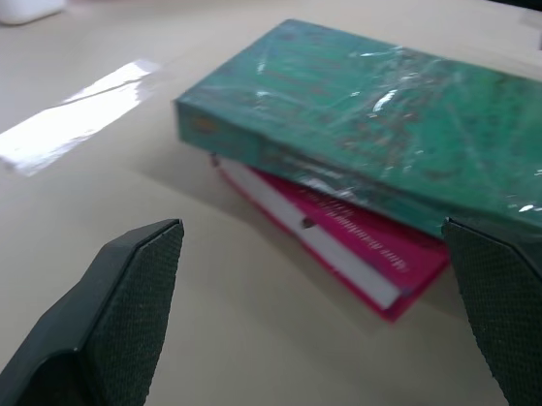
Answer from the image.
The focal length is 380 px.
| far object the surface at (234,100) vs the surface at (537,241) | surface at (234,100) |
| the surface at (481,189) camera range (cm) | 16 |
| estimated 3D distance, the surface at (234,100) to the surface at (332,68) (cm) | 7 |
